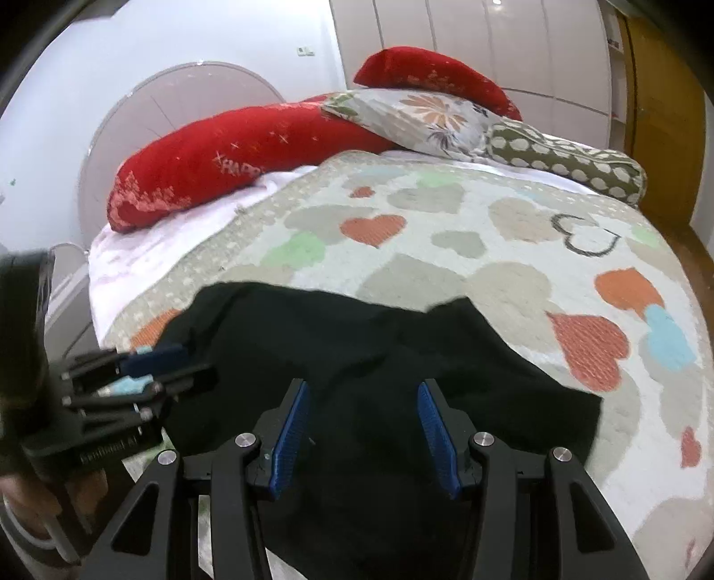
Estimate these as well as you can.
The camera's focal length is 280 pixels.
> camera to pixel [408, 302] distance pls
[cm] Round it.
25 cm from the camera.
> camera to pixel [468, 173] distance pls
[cm] Round it.
46 cm from the camera.
> camera to pixel [569, 371] distance pls
[cm] Round it.
17 cm from the camera.
> camera to pixel [302, 242] distance pls
[cm] Round it.
37 cm from the camera.
> camera to pixel [242, 253] distance pls
[cm] Round it.
38 cm from the camera.
> camera to pixel [425, 364] distance pls
[cm] Round it.
17 cm from the camera.
> How far is pixel [554, 379] from where the picture was taken? [cm] Round it.
Somewhere near 16 cm.
